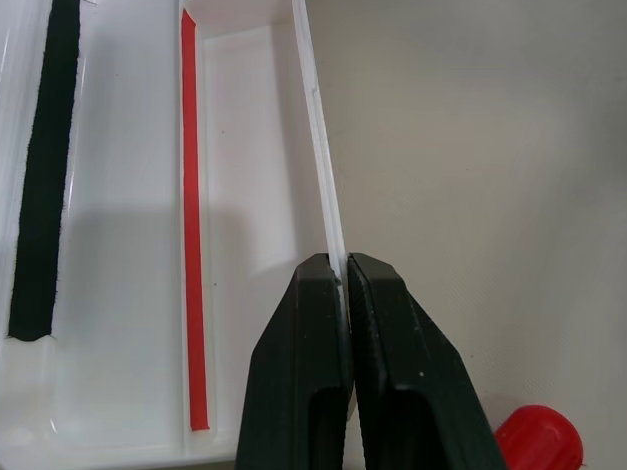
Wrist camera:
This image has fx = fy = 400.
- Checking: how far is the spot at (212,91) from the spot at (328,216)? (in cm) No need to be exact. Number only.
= 8
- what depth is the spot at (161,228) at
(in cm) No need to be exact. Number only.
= 12
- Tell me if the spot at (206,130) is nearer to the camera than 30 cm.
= yes
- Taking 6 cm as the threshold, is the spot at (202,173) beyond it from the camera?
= yes
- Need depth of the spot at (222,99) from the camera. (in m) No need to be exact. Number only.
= 0.14
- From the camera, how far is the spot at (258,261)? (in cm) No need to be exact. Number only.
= 12
